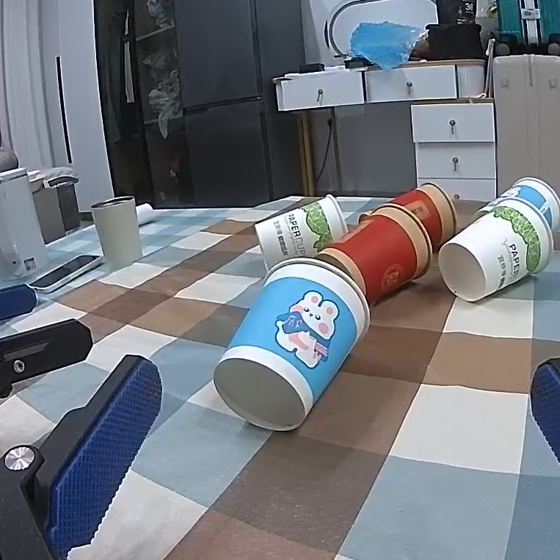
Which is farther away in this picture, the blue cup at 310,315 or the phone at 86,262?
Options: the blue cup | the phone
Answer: the phone
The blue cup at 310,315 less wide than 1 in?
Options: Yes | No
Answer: No
